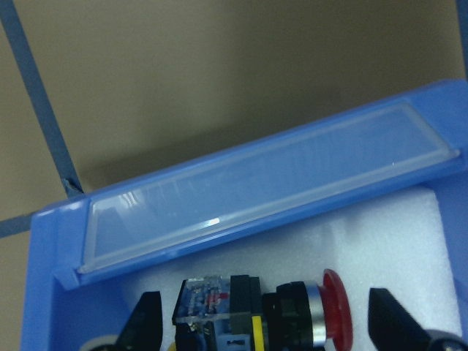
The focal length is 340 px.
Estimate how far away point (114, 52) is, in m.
0.182
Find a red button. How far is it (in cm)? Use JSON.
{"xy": [332, 319], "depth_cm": 14.8}
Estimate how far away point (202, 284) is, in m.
0.168
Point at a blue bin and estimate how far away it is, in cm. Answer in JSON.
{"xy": [43, 292], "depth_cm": 13.1}
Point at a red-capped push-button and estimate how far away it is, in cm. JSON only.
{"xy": [292, 322], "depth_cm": 14.7}
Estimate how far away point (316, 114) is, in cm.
19.3
